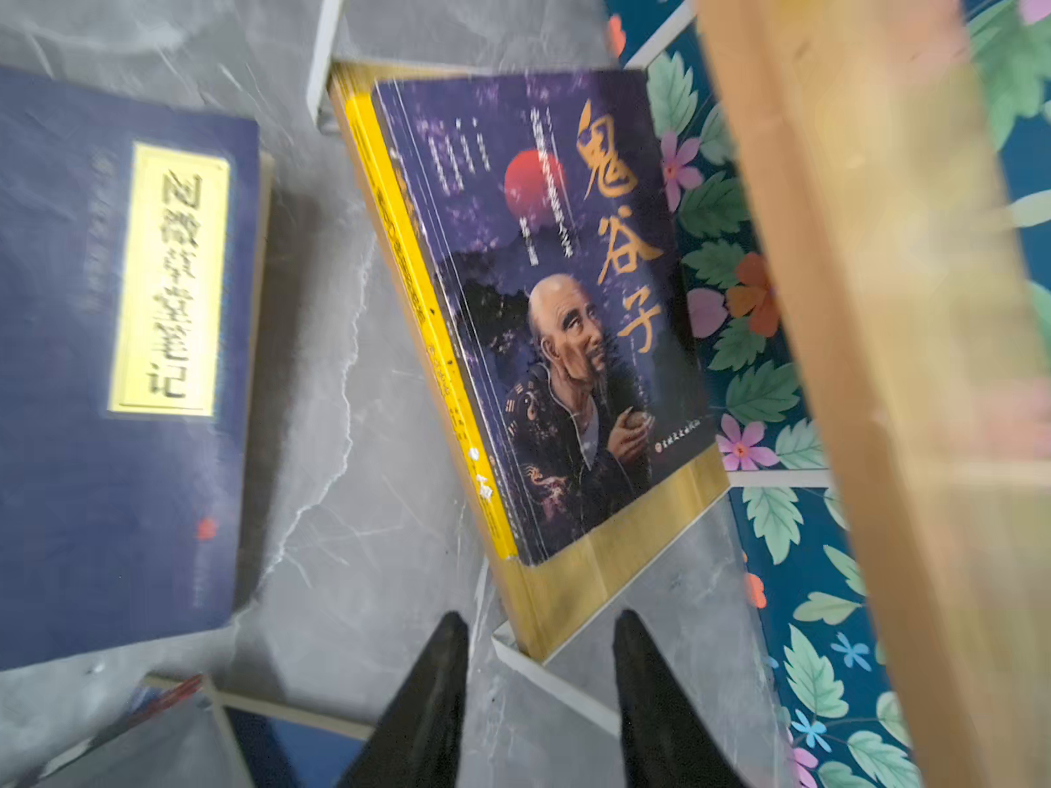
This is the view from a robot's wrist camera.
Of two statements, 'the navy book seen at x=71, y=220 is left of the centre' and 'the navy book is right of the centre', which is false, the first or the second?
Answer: the second
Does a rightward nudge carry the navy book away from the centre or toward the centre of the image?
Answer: toward the centre
